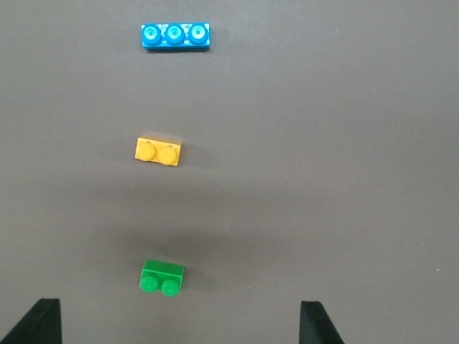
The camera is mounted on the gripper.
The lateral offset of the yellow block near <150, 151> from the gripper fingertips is 0.073 m left.
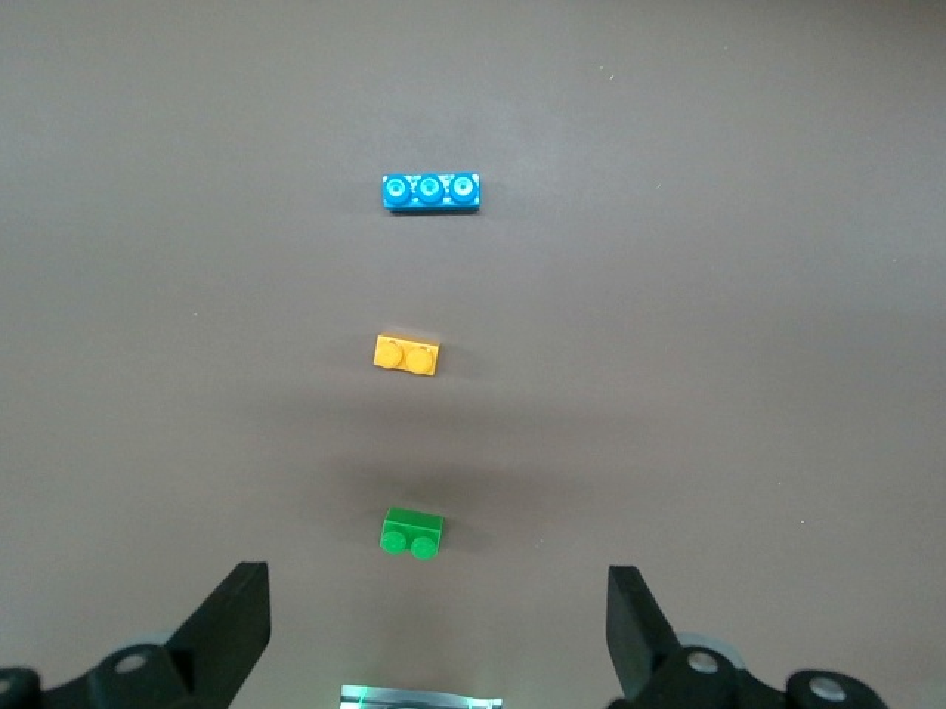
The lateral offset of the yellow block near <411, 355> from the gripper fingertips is 0.057 m left.
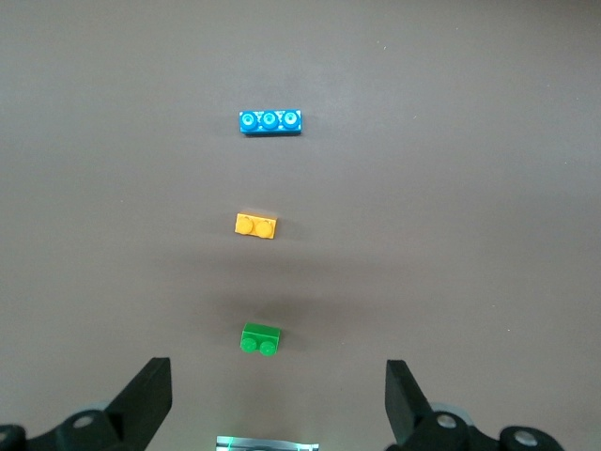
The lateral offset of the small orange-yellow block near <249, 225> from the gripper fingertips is 0.076 m left.
